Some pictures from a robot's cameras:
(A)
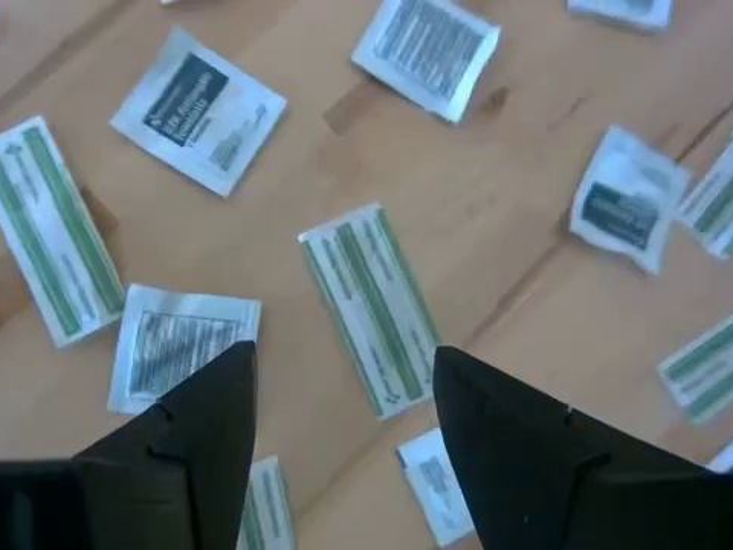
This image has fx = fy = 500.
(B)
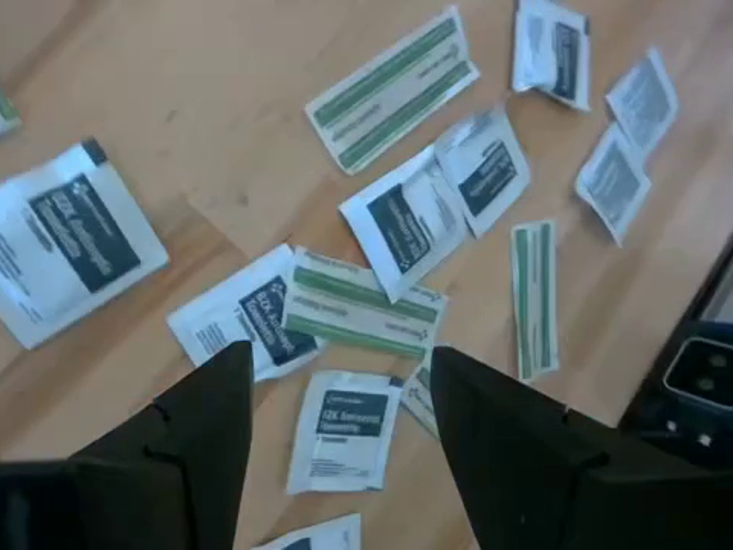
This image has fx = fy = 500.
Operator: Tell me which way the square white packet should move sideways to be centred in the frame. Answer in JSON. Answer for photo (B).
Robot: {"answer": "right"}
